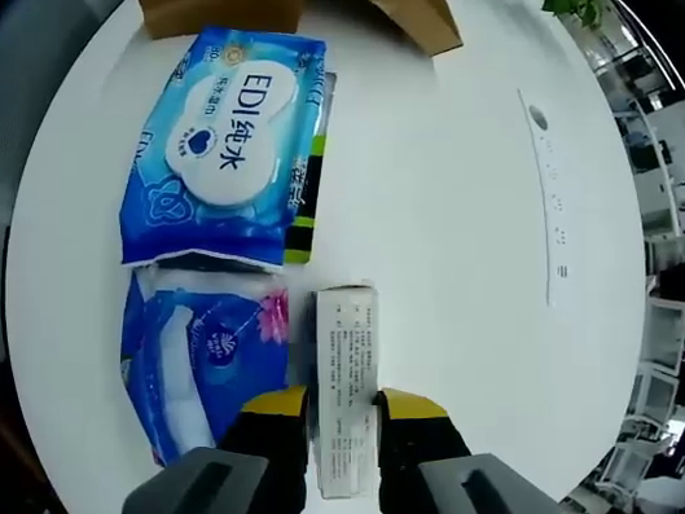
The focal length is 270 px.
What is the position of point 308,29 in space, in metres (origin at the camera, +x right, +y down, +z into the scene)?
(-0.033, -0.222, 0.197)

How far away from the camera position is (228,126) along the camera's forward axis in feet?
0.45

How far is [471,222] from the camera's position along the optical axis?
0.21m

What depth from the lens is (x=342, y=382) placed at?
0.11m

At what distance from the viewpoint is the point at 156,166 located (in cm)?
12.9

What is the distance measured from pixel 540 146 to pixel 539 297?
0.19 metres

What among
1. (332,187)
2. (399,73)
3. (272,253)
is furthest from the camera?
(399,73)

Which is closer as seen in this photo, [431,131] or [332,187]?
[332,187]

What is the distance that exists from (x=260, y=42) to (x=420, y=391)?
0.29m

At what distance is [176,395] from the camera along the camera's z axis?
0.311ft

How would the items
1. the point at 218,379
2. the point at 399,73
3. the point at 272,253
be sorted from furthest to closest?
the point at 399,73, the point at 272,253, the point at 218,379

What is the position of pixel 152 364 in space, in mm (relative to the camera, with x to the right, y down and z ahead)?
(-86, 48, 94)

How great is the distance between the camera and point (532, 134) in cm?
26.1

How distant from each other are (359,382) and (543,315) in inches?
9.57

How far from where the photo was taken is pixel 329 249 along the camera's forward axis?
0.18m

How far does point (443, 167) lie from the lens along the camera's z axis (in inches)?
8.39

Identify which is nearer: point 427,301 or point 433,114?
point 427,301

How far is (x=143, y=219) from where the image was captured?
121 millimetres

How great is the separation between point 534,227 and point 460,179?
0.11 metres

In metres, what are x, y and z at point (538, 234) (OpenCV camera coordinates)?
(0.210, -0.025, 0.240)

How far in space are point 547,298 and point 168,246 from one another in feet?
1.11

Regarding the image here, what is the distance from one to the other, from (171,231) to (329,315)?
0.09 m

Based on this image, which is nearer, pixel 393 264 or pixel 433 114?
pixel 393 264
